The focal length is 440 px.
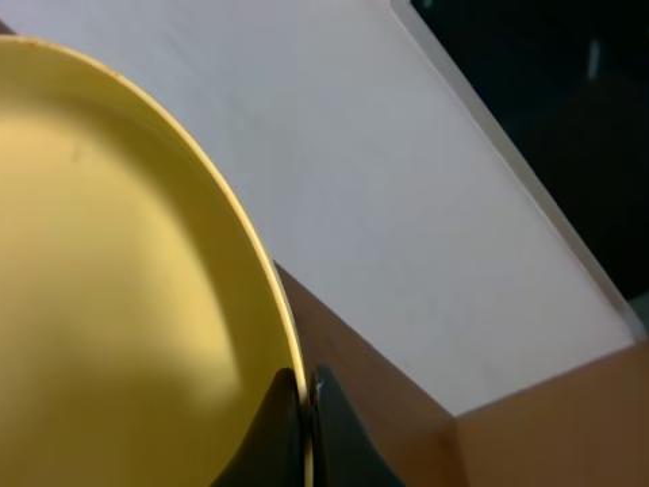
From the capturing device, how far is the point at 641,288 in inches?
32.14

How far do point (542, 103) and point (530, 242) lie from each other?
0.217 metres

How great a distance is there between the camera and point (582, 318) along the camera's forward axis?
81.7 centimetres

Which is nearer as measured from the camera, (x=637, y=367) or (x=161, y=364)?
(x=161, y=364)

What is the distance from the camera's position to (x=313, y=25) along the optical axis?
1.690 feet

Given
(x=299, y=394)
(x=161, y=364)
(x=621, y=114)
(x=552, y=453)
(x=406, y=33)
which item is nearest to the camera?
(x=299, y=394)

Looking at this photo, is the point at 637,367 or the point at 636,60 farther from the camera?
the point at 637,367

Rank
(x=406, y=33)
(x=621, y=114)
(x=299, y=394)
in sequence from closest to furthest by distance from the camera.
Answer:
(x=299, y=394), (x=406, y=33), (x=621, y=114)

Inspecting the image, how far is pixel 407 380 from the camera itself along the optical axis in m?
0.879

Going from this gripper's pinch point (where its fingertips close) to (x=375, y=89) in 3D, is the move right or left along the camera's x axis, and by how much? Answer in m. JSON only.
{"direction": "right", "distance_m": 0.072}

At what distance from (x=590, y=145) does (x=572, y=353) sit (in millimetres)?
413

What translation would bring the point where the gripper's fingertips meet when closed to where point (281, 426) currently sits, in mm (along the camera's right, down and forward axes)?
(0, -6, -27)

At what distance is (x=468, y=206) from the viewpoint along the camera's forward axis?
681 millimetres

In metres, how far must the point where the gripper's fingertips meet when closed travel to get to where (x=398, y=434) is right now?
0.701

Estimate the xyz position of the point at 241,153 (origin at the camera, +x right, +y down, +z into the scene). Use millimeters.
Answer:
(-117, -125, 605)

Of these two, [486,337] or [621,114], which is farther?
[486,337]

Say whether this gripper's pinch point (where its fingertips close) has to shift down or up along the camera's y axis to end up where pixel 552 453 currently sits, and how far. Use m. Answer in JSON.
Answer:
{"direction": "down", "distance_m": 0.334}

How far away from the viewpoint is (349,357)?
747 mm

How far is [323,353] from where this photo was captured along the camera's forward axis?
0.688 metres

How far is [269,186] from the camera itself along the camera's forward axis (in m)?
0.638

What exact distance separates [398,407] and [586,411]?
33.7cm

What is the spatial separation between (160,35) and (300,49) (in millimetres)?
170

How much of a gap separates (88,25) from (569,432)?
3.205ft

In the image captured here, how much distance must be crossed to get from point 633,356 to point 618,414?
0.119 metres

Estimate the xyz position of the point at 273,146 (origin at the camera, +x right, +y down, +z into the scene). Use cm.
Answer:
(-7.1, -13.4, 60.3)

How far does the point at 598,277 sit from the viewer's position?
0.779 metres

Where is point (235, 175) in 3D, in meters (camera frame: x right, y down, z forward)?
(-0.128, -0.098, 0.624)
